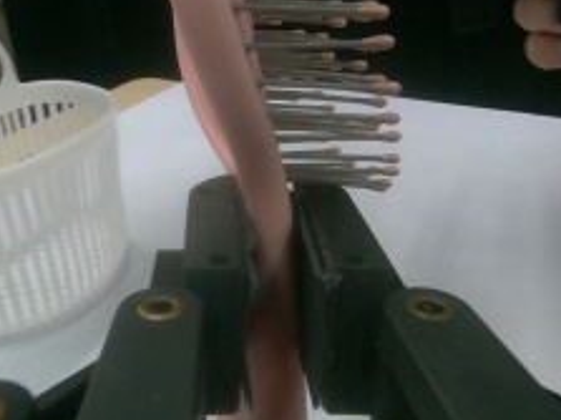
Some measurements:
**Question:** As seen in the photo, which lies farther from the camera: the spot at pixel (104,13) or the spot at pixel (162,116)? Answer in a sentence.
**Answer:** As for the spot at pixel (104,13) and the spot at pixel (162,116), the farther away is the spot at pixel (104,13).

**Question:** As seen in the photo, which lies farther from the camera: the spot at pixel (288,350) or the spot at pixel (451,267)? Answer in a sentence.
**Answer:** As for the spot at pixel (288,350) and the spot at pixel (451,267), the farther away is the spot at pixel (451,267).

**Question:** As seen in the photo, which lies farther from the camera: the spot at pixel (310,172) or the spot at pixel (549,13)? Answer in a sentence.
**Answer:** As for the spot at pixel (310,172) and the spot at pixel (549,13), the farther away is the spot at pixel (549,13).

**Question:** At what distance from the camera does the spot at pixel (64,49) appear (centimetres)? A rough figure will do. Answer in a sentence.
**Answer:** Seen from the camera, the spot at pixel (64,49) lies at a depth of 134 cm.

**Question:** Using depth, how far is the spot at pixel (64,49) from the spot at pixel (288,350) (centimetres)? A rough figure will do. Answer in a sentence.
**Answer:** Between the spot at pixel (64,49) and the spot at pixel (288,350), the distance is 144 cm.

